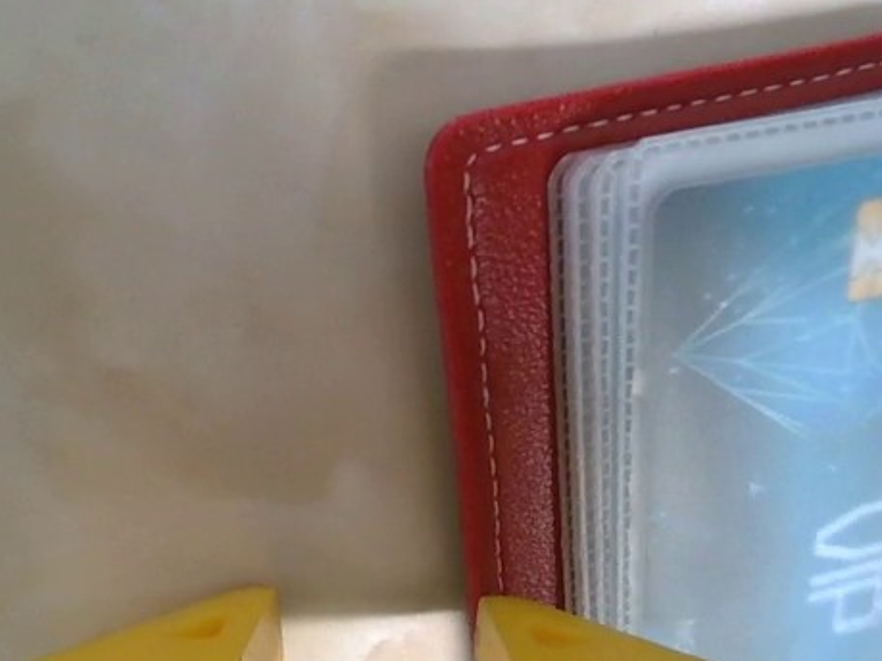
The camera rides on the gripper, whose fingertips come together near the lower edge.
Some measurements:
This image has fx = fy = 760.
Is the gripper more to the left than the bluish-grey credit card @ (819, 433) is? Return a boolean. True
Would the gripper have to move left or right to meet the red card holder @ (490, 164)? I'm going with right.
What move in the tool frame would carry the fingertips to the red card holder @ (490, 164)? Using the gripper's own axes, the move from the fingertips to the red card holder @ (490, 164) is 1.1 cm to the right, 5.6 cm up and 0.5 cm forward.
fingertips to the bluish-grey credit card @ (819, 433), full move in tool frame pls Move 5.1 cm to the right, 2.5 cm up and 0.6 cm forward.
